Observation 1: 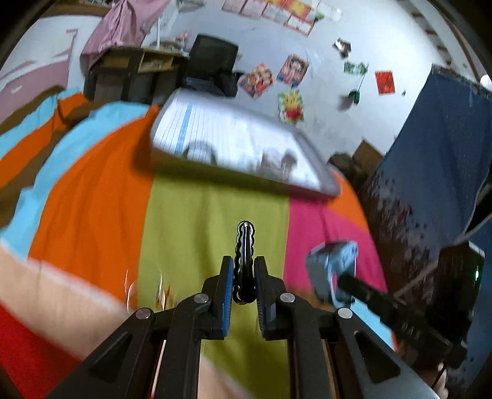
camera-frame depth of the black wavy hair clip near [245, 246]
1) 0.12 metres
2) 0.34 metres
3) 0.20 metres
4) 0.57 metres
1
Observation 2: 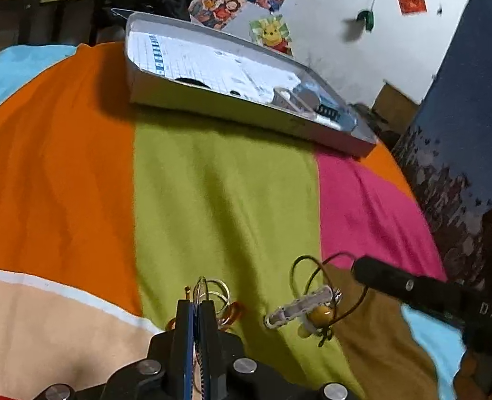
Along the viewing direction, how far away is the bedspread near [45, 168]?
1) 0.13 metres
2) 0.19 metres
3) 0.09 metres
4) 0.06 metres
2
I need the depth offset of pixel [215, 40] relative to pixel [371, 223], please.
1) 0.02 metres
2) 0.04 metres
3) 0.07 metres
3
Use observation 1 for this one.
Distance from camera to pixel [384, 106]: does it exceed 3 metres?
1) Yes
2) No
2
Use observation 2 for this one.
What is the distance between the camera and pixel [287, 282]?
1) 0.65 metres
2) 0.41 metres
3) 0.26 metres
3
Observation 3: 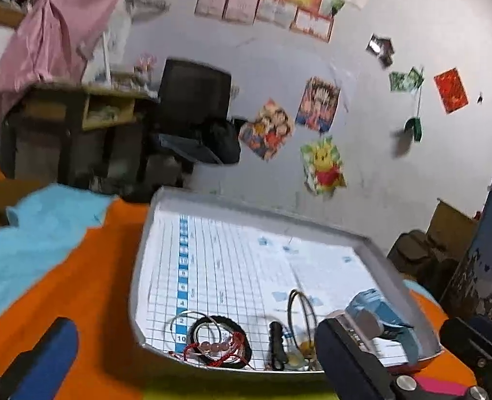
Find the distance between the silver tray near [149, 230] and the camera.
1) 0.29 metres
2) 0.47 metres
1
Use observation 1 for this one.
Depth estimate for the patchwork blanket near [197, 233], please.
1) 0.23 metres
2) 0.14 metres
1
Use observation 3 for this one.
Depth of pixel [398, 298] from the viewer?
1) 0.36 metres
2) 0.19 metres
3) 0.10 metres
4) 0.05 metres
1
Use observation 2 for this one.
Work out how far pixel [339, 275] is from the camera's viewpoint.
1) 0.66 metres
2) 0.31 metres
2
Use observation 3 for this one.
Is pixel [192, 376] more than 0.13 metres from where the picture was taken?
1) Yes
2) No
1
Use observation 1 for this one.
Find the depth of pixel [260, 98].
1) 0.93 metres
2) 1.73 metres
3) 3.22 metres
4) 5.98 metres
2
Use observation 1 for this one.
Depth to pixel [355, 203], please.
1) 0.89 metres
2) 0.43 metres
2
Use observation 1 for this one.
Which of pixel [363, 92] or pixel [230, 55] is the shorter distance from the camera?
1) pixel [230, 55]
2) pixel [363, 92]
1
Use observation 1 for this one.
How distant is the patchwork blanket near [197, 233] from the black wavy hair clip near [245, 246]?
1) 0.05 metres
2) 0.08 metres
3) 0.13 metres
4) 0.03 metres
3
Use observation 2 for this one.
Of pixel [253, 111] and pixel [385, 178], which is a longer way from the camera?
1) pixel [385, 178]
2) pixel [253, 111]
1
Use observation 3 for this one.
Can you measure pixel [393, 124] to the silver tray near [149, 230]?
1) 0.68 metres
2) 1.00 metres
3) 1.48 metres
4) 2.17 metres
4
